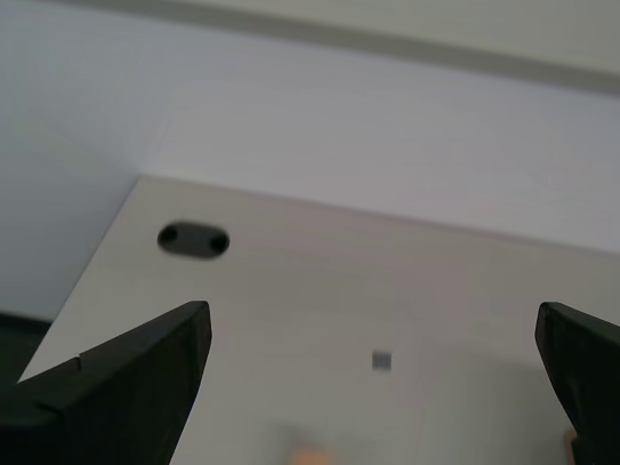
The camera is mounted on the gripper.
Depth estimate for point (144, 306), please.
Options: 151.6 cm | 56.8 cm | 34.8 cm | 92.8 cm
56.8 cm
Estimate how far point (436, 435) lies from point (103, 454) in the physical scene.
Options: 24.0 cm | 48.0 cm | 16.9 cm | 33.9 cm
48.0 cm
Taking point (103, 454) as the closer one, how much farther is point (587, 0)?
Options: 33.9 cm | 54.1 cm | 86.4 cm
33.9 cm
